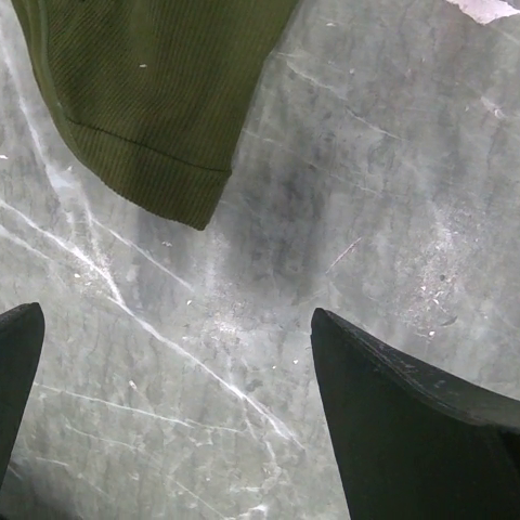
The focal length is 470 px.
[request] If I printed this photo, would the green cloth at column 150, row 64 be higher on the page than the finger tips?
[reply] Yes
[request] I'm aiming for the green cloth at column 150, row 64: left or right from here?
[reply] Left
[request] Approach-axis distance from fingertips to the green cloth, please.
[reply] 10.0 centimeters
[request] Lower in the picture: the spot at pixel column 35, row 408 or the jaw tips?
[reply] The spot at pixel column 35, row 408
